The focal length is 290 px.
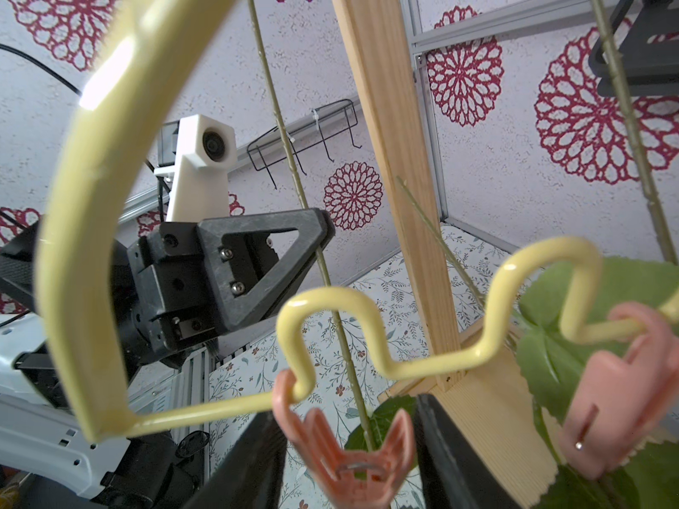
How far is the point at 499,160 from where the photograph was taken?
593 millimetres

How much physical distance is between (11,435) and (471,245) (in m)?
0.805

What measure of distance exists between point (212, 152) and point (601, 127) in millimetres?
532

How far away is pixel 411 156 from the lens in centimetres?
26.2

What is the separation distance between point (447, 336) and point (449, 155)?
488mm

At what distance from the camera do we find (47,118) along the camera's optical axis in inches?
18.72

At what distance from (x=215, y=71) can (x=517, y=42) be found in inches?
20.85

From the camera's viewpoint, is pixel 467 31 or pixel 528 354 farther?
pixel 467 31

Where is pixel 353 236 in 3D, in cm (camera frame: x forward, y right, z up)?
(78.8, 4.1, 4.8)

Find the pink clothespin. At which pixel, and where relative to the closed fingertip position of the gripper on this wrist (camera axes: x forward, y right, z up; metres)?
(344,459), offset (-0.003, -0.003, -0.012)

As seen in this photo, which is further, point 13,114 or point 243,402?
point 13,114

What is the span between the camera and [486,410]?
40.8cm

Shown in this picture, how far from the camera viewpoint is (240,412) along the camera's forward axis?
0.077 meters

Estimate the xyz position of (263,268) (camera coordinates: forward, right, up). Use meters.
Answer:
(0.188, -0.049, -0.008)

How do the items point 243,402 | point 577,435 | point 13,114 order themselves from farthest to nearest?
point 13,114 > point 577,435 > point 243,402

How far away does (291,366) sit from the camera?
2.72 inches

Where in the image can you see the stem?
[342,336]

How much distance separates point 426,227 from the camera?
0.304m

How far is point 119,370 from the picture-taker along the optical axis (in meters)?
0.068
